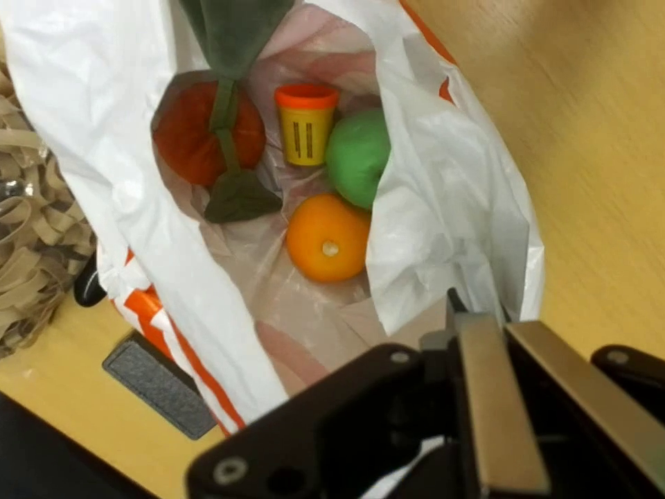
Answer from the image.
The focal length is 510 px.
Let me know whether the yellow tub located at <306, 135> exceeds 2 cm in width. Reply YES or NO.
YES
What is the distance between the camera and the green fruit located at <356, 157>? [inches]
14.4 in
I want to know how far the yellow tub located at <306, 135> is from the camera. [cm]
38.1 cm
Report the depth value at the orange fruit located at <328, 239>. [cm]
40.4 cm
